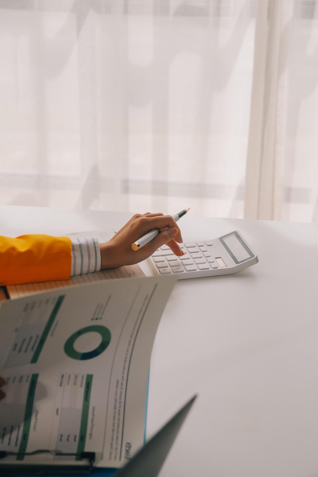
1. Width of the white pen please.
1.1 centimetres wide.
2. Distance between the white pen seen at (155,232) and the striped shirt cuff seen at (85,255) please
About 11.6 centimetres.
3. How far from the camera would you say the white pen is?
I'd estimate 98.3 centimetres.
